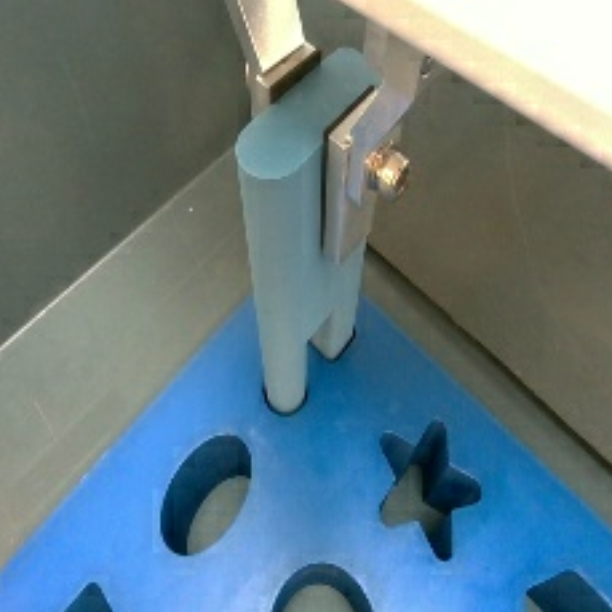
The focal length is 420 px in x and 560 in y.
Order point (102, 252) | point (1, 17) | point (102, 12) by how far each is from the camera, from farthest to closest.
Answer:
point (102, 252) > point (102, 12) > point (1, 17)

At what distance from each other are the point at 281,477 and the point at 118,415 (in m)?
0.123

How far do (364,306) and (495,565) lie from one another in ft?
0.355

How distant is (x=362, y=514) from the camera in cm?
18.4

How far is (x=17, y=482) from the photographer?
0.236 metres

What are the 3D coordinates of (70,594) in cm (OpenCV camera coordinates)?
(-9.7, 8.9, 16.8)

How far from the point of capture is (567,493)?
0.618 ft

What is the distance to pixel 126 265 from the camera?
11.99 inches

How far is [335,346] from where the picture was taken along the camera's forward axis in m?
0.207

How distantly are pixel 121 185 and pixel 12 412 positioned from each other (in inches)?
5.33

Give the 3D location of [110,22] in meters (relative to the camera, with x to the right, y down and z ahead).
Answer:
(-0.125, -0.136, 0.259)

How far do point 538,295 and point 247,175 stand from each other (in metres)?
0.209

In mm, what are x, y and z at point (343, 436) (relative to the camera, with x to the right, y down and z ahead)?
(18, 46, 199)

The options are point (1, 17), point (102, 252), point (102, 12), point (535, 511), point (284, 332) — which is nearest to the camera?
point (284, 332)

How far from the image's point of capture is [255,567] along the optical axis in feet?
0.571

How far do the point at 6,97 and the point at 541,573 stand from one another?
32.9 centimetres

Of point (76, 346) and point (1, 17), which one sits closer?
point (1, 17)

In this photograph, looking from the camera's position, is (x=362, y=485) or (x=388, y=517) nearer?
(x=362, y=485)

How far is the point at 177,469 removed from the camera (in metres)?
0.191

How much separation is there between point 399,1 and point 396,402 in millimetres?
156

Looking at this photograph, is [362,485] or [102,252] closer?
[362,485]

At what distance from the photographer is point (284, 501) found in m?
0.186

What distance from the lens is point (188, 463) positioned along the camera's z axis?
19.6 centimetres
